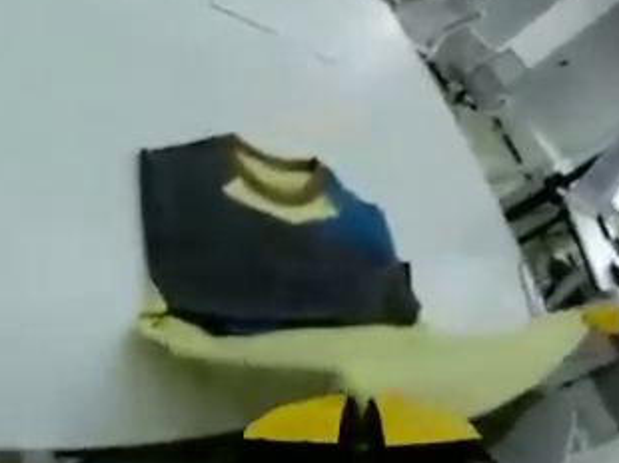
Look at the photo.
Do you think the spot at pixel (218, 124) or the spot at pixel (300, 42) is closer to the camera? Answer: spot at pixel (218, 124)
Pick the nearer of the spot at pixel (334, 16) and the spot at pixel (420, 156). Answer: spot at pixel (420, 156)
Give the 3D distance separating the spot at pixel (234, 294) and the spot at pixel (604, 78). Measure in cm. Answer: 527.3
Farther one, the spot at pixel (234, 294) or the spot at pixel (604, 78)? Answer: spot at pixel (604, 78)
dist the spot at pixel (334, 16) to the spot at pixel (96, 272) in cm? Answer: 82.3
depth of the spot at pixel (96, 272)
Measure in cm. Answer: 28.3
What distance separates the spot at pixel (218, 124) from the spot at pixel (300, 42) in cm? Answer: 33.3
